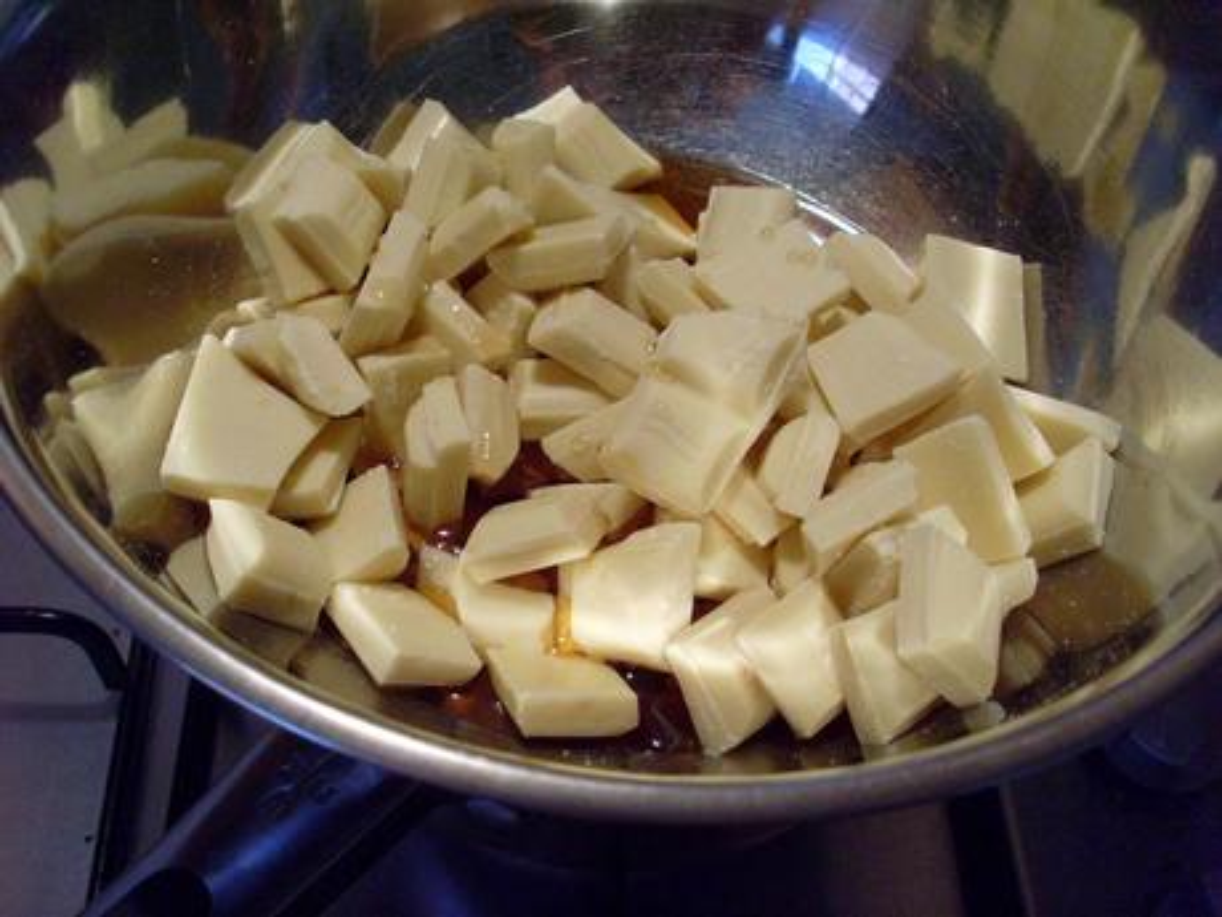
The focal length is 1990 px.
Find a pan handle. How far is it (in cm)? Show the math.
Position in the image: (266, 833)
Edge pixels: (86, 915), (402, 777)
Size in pixels = √((402 - 86)² + (915 - 777)²) = 345 px
Real size ≈ 5.5 cm
Distance from the camera = focal length · real size / size in pixels = 1990 · 5.5 / 345 = 31.7 cm
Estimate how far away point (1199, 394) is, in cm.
38.1
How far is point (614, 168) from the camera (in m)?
0.43
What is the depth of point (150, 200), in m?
0.38
